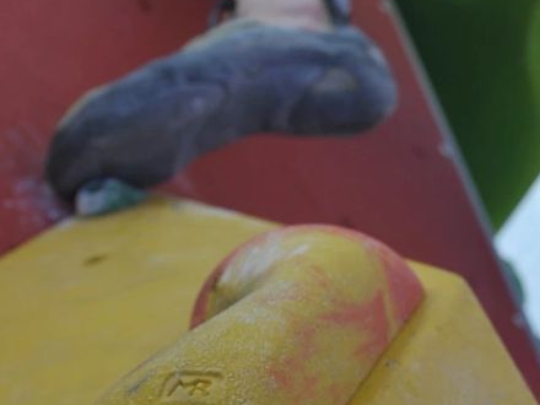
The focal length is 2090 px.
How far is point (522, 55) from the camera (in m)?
2.116
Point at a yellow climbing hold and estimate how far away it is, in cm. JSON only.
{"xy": [232, 393], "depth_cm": 97.3}
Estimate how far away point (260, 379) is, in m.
0.983
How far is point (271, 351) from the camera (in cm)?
99.6
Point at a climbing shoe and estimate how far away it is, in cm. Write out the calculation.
Location: (220, 103)
Edge pixels: (48, 152), (383, 57)
Size in the image = sqrt((383 - 48)**2 + (152 - 57)**2) = 348 px
True size ~ 23.1 cm
Depth = focal length * true size / size in the image = 2090 * 23.1 / 348 = 138.7 cm
